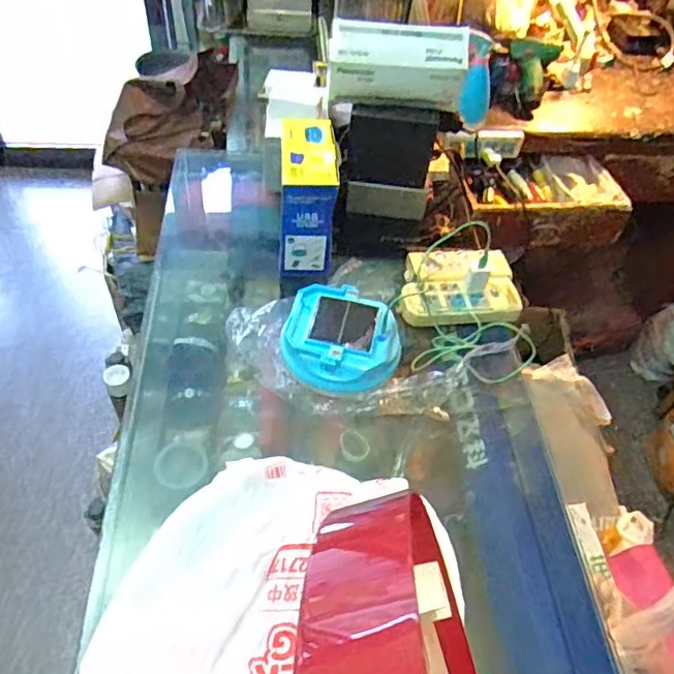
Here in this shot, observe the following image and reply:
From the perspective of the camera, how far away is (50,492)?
5.144 ft

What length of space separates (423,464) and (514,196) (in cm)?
67.7

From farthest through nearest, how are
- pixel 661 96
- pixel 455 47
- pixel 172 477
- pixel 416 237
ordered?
pixel 661 96 > pixel 416 237 > pixel 455 47 > pixel 172 477

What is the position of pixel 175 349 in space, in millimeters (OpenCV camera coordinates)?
(-289, 23, 1050)

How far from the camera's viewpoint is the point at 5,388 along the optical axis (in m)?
1.80

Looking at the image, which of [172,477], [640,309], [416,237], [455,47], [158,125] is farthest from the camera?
[640,309]

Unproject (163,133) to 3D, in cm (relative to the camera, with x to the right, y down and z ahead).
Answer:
(-41.6, -48.8, 141.1)

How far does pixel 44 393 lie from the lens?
1811 mm

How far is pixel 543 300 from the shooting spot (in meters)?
2.05

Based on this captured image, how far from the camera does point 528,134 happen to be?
1419 millimetres

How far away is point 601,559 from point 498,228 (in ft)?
2.32

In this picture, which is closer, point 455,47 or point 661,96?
point 455,47

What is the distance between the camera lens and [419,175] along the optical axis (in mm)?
1078

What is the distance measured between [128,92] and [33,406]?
3.193ft

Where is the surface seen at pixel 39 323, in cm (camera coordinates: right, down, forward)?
(-105.3, -4.9, 208.2)

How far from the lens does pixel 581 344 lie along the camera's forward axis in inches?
81.84

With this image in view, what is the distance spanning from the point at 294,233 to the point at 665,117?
114.2cm

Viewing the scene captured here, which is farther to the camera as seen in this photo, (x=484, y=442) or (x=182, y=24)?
(x=182, y=24)

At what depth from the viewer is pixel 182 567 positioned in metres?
0.67

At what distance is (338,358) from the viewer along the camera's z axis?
0.82 meters

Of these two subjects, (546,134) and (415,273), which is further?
(546,134)

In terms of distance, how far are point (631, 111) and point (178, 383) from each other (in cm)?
132.1

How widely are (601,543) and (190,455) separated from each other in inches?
30.87
